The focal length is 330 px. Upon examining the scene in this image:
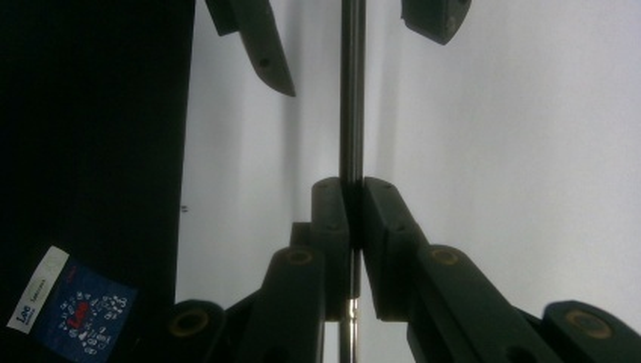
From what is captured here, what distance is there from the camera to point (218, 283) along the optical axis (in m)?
0.149

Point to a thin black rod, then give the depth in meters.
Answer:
(351, 91), 0.088 meters

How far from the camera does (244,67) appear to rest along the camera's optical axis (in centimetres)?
14.6

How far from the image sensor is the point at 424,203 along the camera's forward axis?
0.158 metres

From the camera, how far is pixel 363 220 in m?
0.091

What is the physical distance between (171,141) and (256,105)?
60 mm

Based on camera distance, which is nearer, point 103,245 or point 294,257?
point 294,257

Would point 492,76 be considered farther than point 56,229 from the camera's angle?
No

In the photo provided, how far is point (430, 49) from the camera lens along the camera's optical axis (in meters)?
0.155

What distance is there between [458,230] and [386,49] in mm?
94

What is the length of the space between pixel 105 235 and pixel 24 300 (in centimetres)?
5.5

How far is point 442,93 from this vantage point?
0.157 metres

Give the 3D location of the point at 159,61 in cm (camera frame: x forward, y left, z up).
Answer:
(16.8, 8.2, 6.2)

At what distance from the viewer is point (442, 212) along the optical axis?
0.523 feet

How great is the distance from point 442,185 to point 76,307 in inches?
8.15

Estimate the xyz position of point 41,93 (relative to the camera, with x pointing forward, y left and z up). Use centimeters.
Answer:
(17.1, 14.6, 4.7)

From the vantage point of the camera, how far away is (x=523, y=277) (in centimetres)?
16.6
